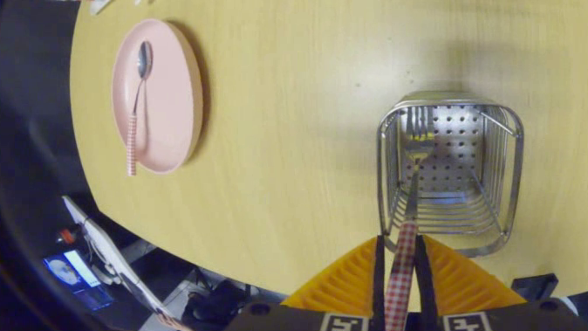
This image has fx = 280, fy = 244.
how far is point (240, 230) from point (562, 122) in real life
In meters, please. Best guess: 0.388 m.
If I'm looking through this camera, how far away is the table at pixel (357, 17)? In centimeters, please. Estimated at 21.3 cm.
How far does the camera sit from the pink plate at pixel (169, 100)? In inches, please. Somewhere near 13.3 in.
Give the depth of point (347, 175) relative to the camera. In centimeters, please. It's about 26.5 cm away.
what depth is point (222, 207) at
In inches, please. Roughly 14.1 in.
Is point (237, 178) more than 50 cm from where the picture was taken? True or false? false
